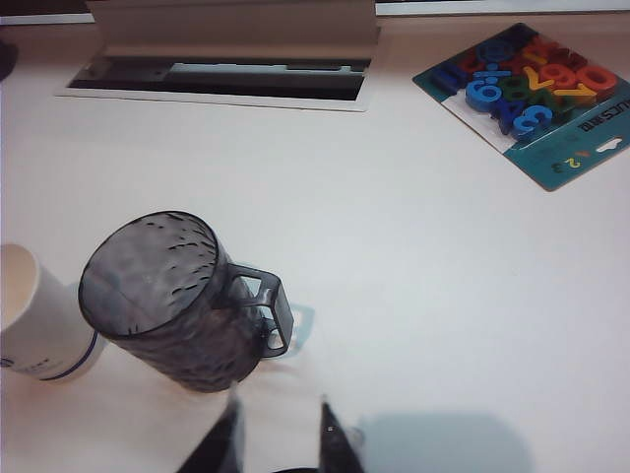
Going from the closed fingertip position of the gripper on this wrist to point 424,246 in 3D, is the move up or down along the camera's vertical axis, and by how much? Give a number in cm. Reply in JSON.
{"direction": "up", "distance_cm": 2.9}

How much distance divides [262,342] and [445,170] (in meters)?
0.197

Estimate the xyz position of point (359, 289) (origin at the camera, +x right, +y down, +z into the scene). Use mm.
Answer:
(27, 38, 314)

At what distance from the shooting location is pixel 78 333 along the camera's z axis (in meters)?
0.300

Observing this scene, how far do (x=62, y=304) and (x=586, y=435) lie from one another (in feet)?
1.029

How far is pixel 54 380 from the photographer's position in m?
0.319

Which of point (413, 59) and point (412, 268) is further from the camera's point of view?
point (413, 59)

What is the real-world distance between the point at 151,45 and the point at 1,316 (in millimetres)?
399

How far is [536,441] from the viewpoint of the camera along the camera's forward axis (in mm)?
240

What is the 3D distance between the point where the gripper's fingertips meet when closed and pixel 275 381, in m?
0.201

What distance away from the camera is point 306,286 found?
0.324 metres

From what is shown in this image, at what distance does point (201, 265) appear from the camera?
299 millimetres

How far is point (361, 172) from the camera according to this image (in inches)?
14.85

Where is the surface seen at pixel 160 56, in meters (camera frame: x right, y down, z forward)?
(-0.198, -0.221, 0.557)

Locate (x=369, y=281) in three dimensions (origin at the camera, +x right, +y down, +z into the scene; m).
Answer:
(0.035, 0.033, 0.316)

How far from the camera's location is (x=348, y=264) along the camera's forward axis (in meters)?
0.328

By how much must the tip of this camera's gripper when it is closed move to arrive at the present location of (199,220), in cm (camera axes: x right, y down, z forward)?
(-5.8, -4.5, 15.1)

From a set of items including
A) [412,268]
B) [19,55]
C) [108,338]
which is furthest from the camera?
[19,55]

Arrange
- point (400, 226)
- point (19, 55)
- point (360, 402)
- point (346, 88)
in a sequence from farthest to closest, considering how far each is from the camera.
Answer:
1. point (19, 55)
2. point (346, 88)
3. point (400, 226)
4. point (360, 402)

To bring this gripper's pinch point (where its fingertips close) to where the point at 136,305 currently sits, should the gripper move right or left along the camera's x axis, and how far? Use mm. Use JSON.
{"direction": "left", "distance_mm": 105}

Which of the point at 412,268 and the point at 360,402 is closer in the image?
the point at 360,402

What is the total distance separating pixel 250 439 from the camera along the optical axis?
0.270 metres

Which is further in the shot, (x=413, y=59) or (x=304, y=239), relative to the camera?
(x=413, y=59)

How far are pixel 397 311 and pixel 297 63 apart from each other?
1.033ft

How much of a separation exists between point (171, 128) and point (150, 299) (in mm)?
236

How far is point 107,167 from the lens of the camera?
448 mm

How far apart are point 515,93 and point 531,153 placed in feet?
0.204
